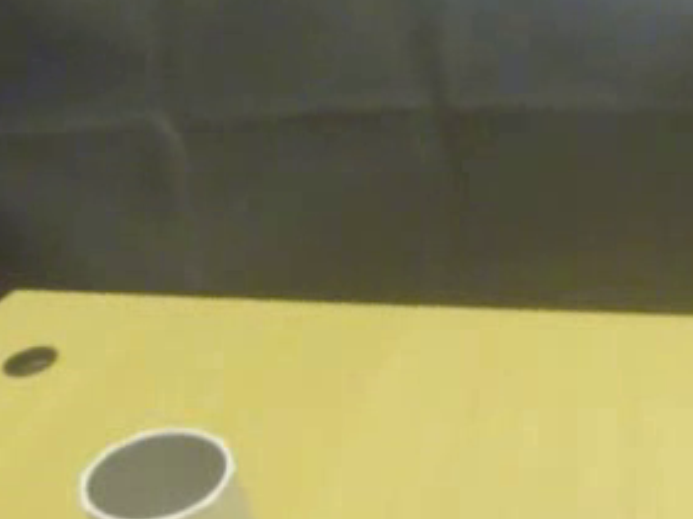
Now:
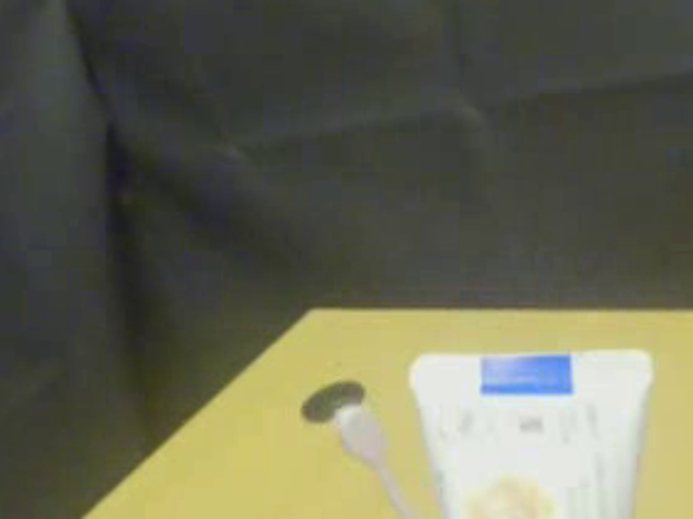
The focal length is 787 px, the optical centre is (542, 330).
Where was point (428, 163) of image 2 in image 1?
[126, 166]
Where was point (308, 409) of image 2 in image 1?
[9, 366]
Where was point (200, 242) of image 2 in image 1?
out of view
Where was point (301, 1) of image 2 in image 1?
[46, 12]
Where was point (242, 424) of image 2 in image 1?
out of view
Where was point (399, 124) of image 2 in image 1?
[107, 130]
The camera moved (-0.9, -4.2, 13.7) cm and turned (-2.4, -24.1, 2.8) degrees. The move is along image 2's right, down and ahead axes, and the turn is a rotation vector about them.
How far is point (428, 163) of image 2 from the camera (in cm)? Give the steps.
Match in image 1: (126, 166)
Lens distortion: too large to triangulate
Depth ≈ 70.2 cm
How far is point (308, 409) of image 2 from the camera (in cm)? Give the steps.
Match in image 1: (9, 366)
Lens distortion: too large to triangulate
Depth ≈ 61.5 cm
